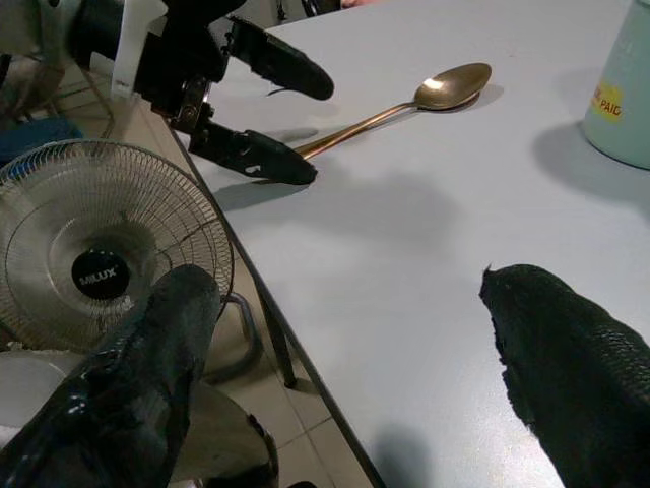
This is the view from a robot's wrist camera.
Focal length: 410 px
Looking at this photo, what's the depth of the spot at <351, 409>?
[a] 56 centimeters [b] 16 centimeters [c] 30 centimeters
[b] 16 centimeters
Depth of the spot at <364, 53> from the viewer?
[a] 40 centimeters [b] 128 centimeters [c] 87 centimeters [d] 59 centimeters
[a] 40 centimeters
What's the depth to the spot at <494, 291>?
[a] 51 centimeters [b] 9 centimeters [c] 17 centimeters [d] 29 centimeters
[b] 9 centimeters
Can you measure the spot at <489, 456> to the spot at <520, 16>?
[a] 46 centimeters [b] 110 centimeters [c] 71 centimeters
[a] 46 centimeters
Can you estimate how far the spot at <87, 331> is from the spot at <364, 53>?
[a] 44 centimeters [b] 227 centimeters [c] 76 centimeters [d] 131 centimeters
[a] 44 centimeters
